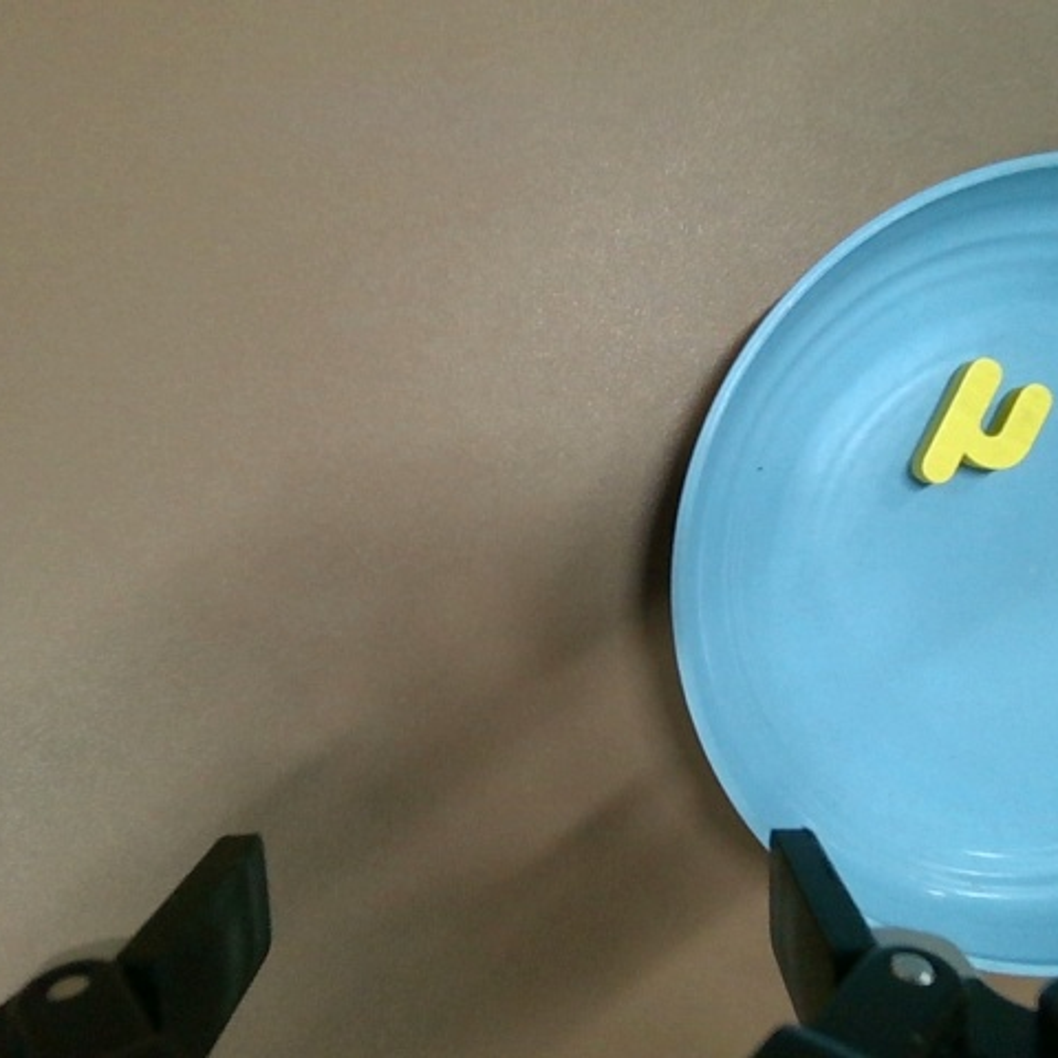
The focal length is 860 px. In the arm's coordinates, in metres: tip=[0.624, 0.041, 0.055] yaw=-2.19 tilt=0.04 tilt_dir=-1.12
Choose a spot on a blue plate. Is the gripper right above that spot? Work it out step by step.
Blue plate: at (1003, 693)
Spot straight below the gripper: (526, 744)
Error right in the picture ≈ 0.125 m
Error up in the picture ≈ 0.012 m
Picture right, in the arm's axes = (cos(yaw), sin(yaw)) = (cos(-2.19), sin(-2.19)) = (-0.580, -0.814)
Picture up, in the arm's axes = (-sin(yaw), cos(yaw)) = (0.814, -0.580)
Move = error right × picture right + error up × picture up = 0.125 × (-0.580, -0.814) + 0.012 × (0.814, -0.580) = (-0.063, -0.109) m
Target = tip + move = (0.624, 0.041) + (-0.063, -0.109) = (0.561, -0.068) m
Length of the move = √((-0.063)² + (-0.109)²) = 0.126 m
Lined up (within 0.02 m)? 0.126 ≥ 0.02, so no
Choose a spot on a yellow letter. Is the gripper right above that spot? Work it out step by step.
Yellow letter: at (955, 439)
Spot straight below the gripper: (526, 744)
Error right in the picture ≈ 0.107 m
Error up in the picture ≈ 0.077 m
Picture right, in the arm's axes = (cos(yaw), sin(yaw)) = (cos(-2.19), sin(-2.19)) = (-0.580, -0.814)
Picture up, in the arm's axes = (-sin(yaw), cos(yaw)) = (0.814, -0.580)
Move = error right × picture right + error up × picture up = 0.107 × (-0.580, -0.814) + 0.077 × (0.814, -0.580) = (0.001, -0.132) m
Target = tip + move = (0.624, 0.041) + (0.001, -0.132) = (0.625, -0.091) m
Length of the move = √(0.001² + (-0.132)²) = 0.132 m
Lined up (within 0.02 m)? 0.132 ≥ 0.02, so no
